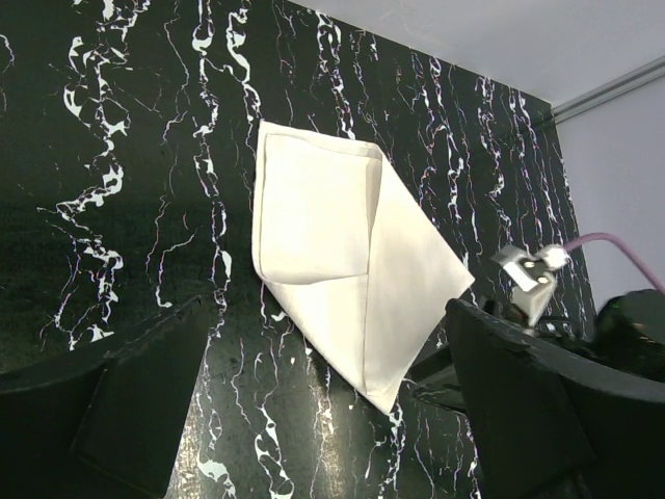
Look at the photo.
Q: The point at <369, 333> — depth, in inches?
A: 18.9 inches
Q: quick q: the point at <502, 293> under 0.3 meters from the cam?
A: Nope
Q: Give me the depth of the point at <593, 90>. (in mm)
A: 841 millimeters
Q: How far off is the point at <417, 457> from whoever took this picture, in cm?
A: 49.0 centimeters
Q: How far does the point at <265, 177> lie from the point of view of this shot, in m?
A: 0.444 meters
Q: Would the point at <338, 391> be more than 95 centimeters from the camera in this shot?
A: Nope
